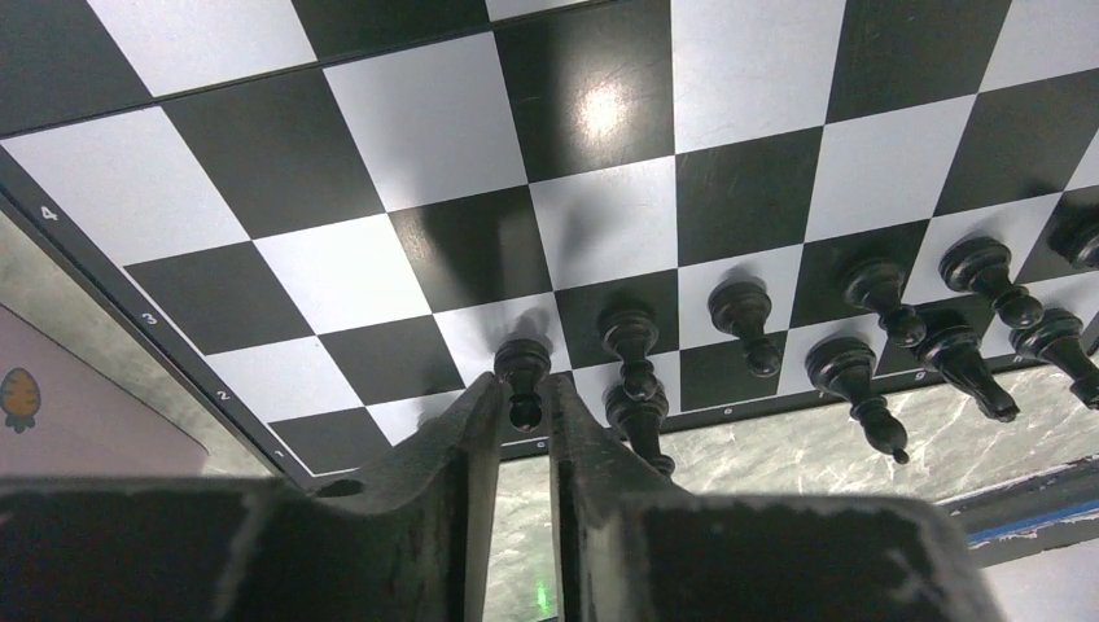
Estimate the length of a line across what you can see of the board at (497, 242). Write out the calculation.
Real size ≈ 24.1 cm
Endpoints: (42, 242), (1045, 242)
Apparent size = 1045 - 42 = 1003 px
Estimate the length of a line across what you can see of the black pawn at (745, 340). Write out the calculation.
Real size ≈ 2.4 cm
Endpoints: (735, 283), (752, 372)
Apparent size = sqrt((752 - 735)^2 + (372 - 283)^2) = 91 px
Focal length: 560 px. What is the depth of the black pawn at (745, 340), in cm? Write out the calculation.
Depth = focal length * real size / apparent size = 560 * 2.4 / 91 = 14.8 cm
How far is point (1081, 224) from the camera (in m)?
0.142
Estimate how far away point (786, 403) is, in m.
0.186
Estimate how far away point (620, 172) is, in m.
0.119
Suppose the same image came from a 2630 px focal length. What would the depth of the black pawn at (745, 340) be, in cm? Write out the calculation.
Depth = focal length * real size / apparent size = 2630 * 2.4 / 91 = 69.4 cm
